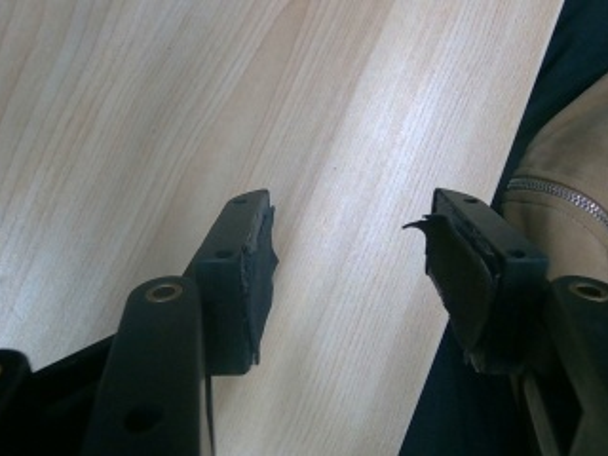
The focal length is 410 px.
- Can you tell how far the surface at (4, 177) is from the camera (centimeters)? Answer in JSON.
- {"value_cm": 16.4}
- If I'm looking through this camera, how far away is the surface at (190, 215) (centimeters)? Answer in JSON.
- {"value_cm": 17.3}
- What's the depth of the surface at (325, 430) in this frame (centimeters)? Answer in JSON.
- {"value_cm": 18.0}
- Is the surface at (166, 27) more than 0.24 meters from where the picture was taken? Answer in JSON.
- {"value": false}
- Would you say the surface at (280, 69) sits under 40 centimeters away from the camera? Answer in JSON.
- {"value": true}
